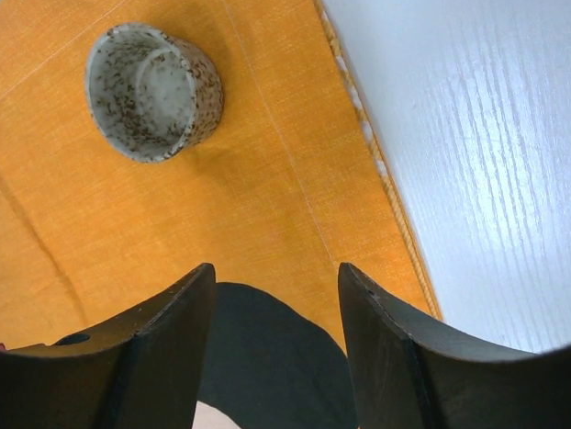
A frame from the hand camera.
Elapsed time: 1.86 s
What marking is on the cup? The cup is covered in small dark and brownish speckles.
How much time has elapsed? The elapsed time is 1.86 s.
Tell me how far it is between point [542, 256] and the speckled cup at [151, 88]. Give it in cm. Straight line: 25 centimeters.
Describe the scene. A cup sits at the upper left on an orange cloth, with a pale, shiny surface along the right side. Two dark gripper fingers reach in from the bottom, and a dark, rounded shape is visible near them.
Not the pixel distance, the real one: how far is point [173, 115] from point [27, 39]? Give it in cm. Approximately 12 centimeters.
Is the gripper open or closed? It is open.
